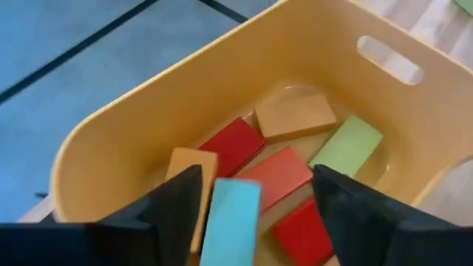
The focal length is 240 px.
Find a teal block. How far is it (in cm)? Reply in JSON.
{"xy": [232, 222], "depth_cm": 13.6}
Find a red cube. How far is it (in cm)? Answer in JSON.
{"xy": [299, 231], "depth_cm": 15.0}
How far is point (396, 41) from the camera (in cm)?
15.1
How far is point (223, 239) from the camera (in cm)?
13.3
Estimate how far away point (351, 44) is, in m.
0.173
